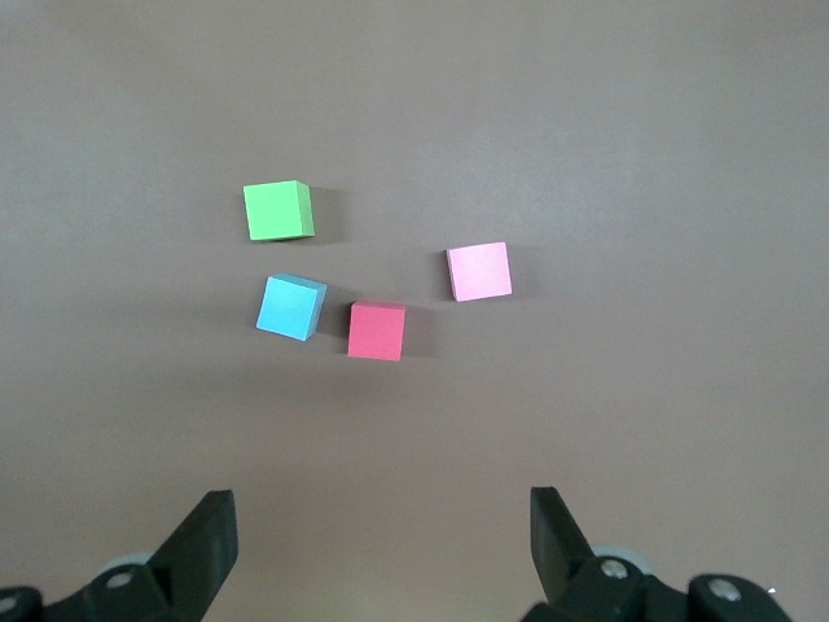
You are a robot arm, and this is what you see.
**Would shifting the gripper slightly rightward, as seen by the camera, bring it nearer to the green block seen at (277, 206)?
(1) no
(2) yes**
1

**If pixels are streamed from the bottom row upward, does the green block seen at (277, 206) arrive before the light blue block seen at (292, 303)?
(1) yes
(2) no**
2

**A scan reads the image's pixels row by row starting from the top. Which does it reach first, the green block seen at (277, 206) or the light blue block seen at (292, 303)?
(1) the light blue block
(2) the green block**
2

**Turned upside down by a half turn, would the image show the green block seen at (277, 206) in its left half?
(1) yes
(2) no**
2

